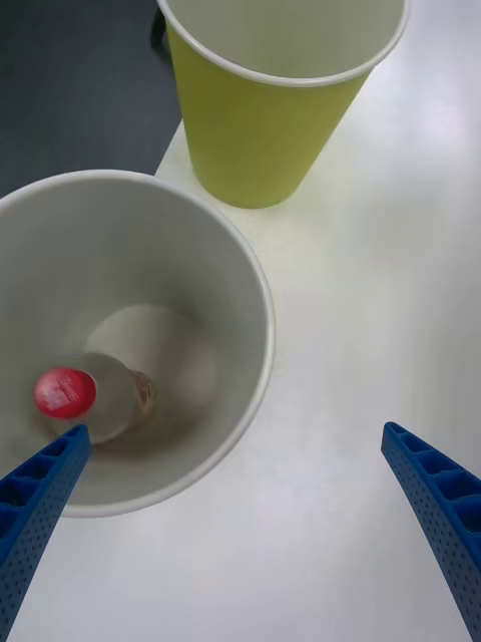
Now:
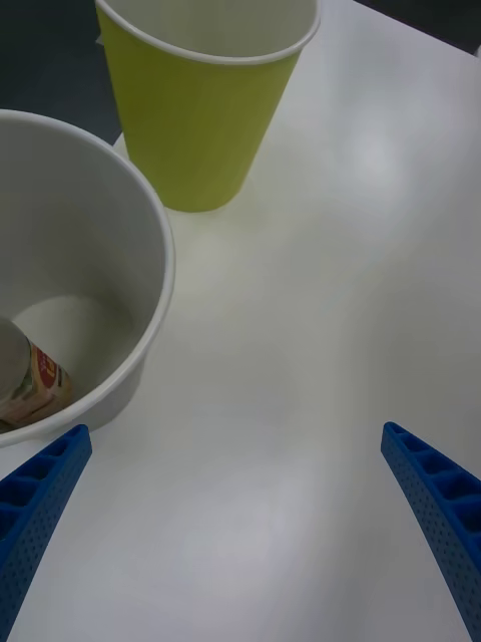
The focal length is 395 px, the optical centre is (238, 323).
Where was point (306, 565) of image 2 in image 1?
[372, 551]
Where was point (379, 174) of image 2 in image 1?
[450, 149]
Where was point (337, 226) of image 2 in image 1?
[404, 213]
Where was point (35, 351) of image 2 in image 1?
[134, 380]
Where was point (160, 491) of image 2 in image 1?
[239, 484]
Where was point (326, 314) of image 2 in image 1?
[392, 310]
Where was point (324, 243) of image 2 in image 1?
[390, 233]
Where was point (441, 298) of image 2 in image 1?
out of view
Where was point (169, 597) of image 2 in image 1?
[252, 576]
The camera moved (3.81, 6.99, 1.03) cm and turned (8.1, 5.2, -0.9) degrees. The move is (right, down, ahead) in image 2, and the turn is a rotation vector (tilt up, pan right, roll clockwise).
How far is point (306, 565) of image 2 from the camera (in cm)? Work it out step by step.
In image 1: (372, 551)
Lens distortion: small
Corrected for the turn = (372, 551) rotated by (-8.1, -5.2, 0.9) degrees = (340, 627)
Disparity in y = 627 − 565 = 62 px
Pixels from centre = 627 − 323 = 304 px
Depth = (focal length × move down − pixels from centre × move ahead) / disparity = (395 × 6.99 − 304 × 1.03) / 62 = (2761.05 − 313.12) / 62 = 2447.93 / 62 = 39.5 cm
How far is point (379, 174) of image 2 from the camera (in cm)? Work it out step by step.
In image 1: (450, 149)
Lens distortion: small
Corrected for the turn = (450, 149) rotated by (-8.1, -5.2, 0.9) degrees = (399, 221)
Disparity in y = 221 − 174 = 47 px
Pixels from centre = 221 − 323 = -102 px
Depth = (focal length × move down − pixels from centre × move ahead) / disparity = (395 × 6.99 − (-102) × 1.03) / 47 = (2761.05 − (-105.06)) / 47 = 2866.11 / 47 = 61.0 cm
